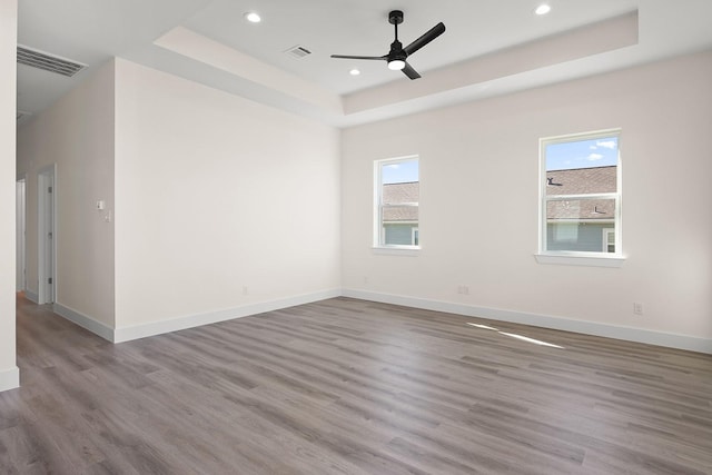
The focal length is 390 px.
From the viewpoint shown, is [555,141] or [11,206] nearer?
[11,206]

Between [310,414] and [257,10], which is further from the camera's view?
[257,10]

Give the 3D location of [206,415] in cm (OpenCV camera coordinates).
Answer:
(-97, 115, 250)

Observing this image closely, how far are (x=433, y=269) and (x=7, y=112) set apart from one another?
489cm

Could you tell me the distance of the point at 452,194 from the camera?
5.52m

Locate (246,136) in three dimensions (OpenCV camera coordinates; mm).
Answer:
(-1489, -1376, 5262)

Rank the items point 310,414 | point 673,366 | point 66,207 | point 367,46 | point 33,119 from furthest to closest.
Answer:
point 33,119 → point 66,207 → point 367,46 → point 673,366 → point 310,414

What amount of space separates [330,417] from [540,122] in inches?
166

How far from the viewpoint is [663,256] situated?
4012 mm

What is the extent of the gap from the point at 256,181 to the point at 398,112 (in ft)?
7.69

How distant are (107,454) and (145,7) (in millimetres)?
3208

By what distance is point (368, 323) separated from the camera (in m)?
4.92

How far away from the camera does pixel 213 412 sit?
254 cm

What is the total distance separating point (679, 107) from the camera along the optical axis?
393 cm

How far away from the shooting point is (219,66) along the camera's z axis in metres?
4.25

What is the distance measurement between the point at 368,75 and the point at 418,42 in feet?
5.91

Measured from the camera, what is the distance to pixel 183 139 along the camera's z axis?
15.0 feet

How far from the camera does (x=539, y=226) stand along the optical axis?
4844 millimetres

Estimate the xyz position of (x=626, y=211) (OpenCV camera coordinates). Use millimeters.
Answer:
(2951, -279, 4219)

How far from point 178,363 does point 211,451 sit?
156 centimetres

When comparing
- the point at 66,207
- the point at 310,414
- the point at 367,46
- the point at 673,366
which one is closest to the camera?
the point at 310,414

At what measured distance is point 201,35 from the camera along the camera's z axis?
4.04m
